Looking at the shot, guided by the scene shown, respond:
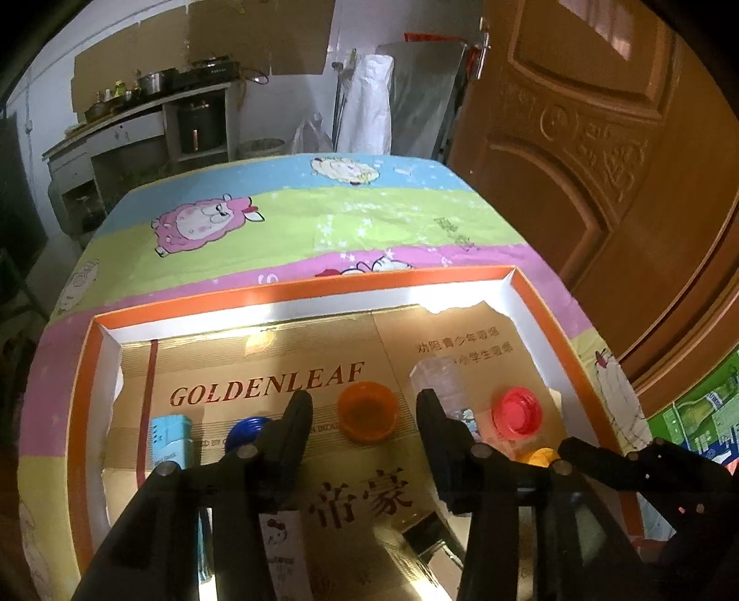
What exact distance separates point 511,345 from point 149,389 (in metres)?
0.234

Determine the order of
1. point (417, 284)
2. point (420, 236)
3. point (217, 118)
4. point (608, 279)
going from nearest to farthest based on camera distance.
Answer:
point (417, 284) → point (420, 236) → point (608, 279) → point (217, 118)

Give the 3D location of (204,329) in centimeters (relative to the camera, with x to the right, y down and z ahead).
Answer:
(-9.8, 0.4, 15.3)

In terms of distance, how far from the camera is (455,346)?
17.5 centimetres

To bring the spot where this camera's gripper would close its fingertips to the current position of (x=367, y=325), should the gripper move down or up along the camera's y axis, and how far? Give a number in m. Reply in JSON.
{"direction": "up", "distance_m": 0.033}

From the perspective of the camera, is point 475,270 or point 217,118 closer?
point 475,270

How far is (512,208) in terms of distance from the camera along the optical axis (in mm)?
620

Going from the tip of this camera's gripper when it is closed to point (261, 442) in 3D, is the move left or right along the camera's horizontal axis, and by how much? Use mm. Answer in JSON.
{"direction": "left", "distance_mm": 34}

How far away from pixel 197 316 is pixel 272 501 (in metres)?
0.120

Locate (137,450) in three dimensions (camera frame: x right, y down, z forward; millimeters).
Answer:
(-122, 68, 103)

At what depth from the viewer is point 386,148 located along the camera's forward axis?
1115 mm

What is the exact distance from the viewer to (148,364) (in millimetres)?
137

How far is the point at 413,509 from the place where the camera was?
0.110 meters

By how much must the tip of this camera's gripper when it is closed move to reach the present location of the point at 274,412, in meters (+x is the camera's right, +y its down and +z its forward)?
(-0.046, 0.010, 0.003)

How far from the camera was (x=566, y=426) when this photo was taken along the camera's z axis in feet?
0.474

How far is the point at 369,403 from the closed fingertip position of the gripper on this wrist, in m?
0.006

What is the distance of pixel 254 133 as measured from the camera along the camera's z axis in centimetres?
135.2

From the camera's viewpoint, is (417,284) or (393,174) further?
(393,174)

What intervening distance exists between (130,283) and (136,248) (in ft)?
0.185

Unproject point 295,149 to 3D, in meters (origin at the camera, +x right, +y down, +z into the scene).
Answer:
(-0.277, -0.674, 0.933)

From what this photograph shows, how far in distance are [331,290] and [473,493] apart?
127 mm

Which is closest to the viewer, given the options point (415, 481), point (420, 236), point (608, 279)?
point (415, 481)

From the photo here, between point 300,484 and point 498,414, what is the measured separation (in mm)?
109

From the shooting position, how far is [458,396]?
128mm

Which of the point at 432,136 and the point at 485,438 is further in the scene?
the point at 432,136

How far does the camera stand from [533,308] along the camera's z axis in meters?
0.178

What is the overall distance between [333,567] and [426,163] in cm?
50.8
